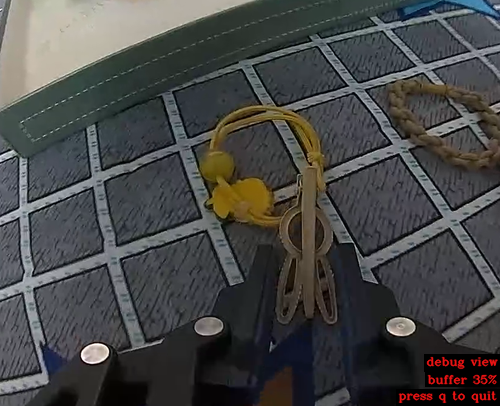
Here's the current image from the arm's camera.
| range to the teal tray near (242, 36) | 17.0 cm |
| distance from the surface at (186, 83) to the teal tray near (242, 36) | 3.7 cm |
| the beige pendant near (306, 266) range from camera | 12.7 cm |
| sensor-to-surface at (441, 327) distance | 11.7 cm |
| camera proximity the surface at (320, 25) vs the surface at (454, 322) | the surface at (454, 322) |
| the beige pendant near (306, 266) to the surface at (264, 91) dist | 9.0 cm |
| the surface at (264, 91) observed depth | 17.4 cm |
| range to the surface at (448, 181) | 14.2 cm |
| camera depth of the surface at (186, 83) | 18.2 cm |
